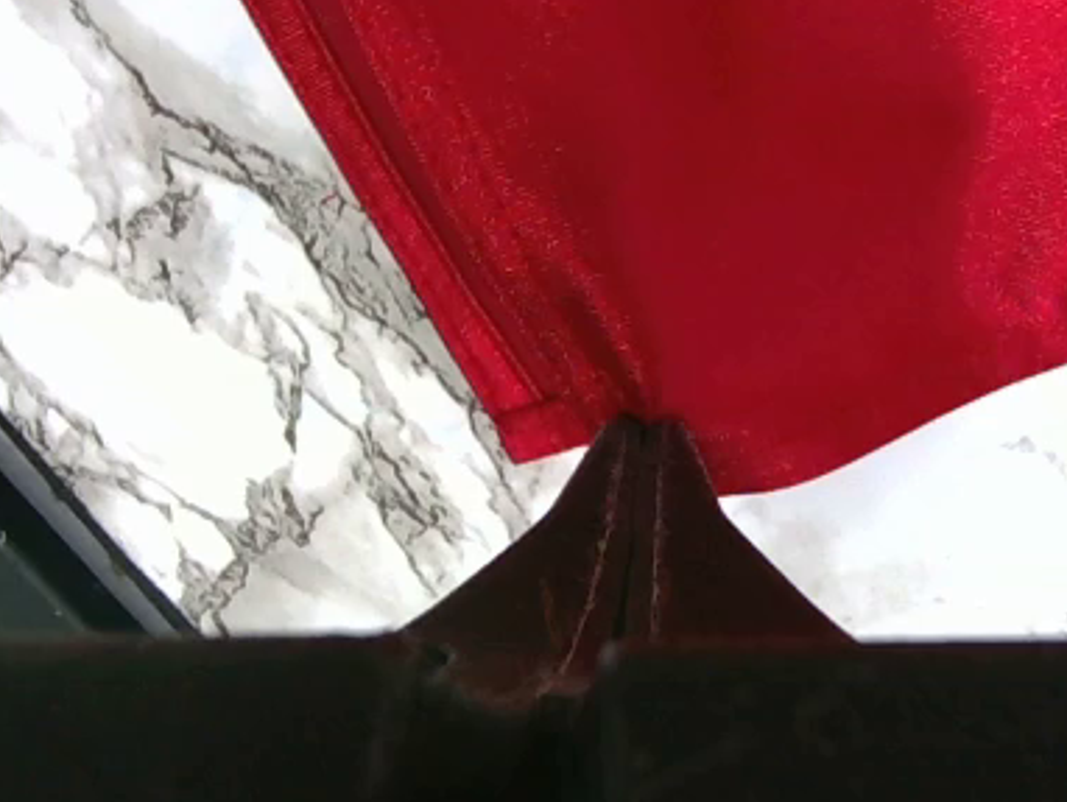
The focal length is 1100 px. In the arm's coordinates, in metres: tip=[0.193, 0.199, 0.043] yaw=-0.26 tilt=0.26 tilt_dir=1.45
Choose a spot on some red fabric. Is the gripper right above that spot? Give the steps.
Red fabric: at (817, 32)
Where the gripper would land: (656, 344)
Offset right in the image ≈ 0.022 m
Offset up in the image ≈ 0.048 m
Image right, in the arm's axes = (cos(yaw), sin(yaw)) = (cos(-0.26), sin(-0.26)) = (0.966, -0.257)
Image up, in the arm's axes = (-sin(yaw), cos(yaw)) = (0.257, 0.966)
Move = offset right · image right + offset up · image up = 0.022 · (0.966, -0.257) + 0.048 · (0.257, 0.966) = (0.034, 0.041) m
Target = tip + move = (0.193, 0.199) + (0.034, 0.041) = (0.227, 0.240) m
Length of the move = √(0.034² + 0.041²) = 0.053 m
Lined up (within 0.02 m)? 0.053 ≥ 0.02, so no
